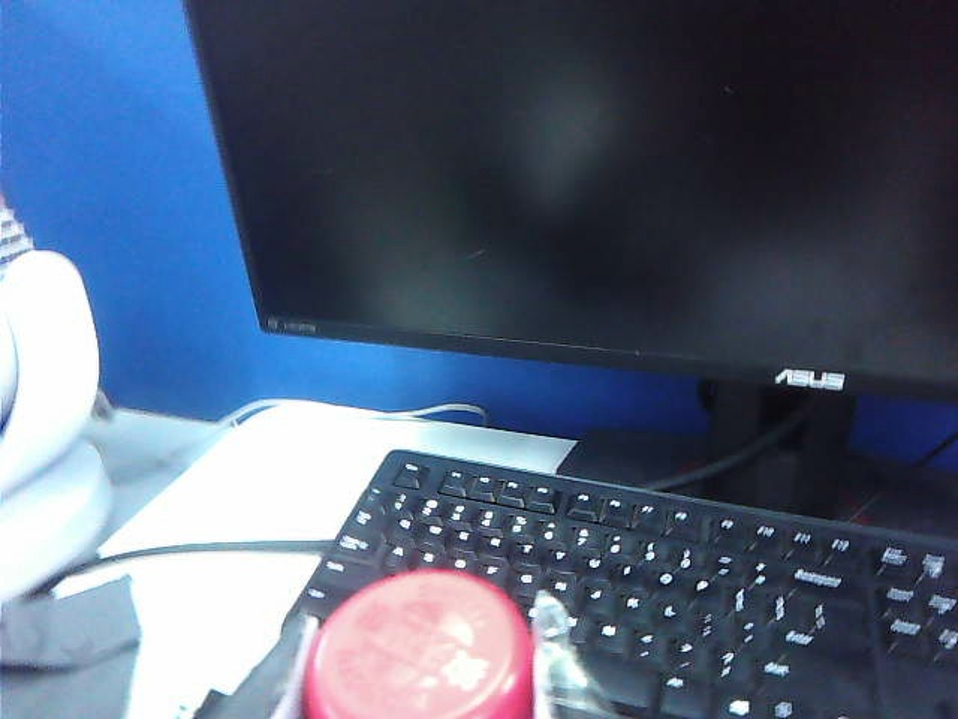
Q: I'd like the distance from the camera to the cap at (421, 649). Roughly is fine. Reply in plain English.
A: I'd estimate 9 cm.
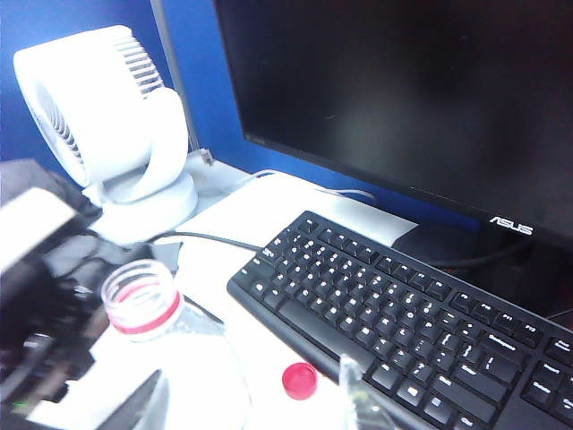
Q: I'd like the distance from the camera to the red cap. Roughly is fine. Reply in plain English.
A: I'd estimate 37 cm.
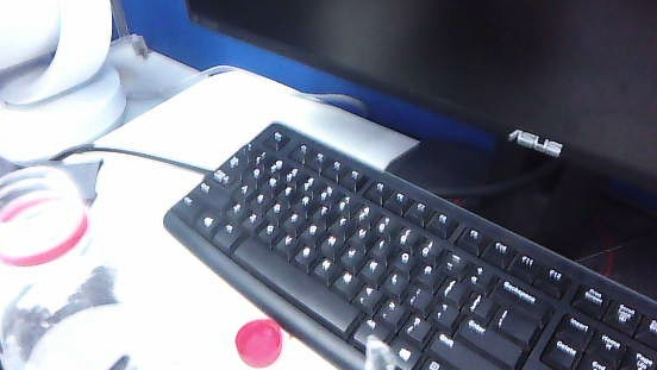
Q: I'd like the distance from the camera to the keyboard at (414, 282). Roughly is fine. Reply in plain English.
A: I'd estimate 38 cm.
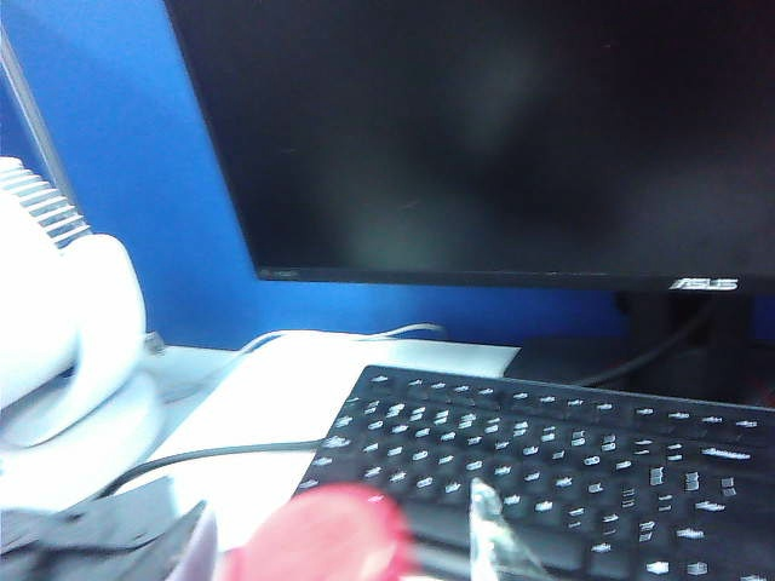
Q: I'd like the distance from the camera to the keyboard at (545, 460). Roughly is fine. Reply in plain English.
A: I'd estimate 36 cm.
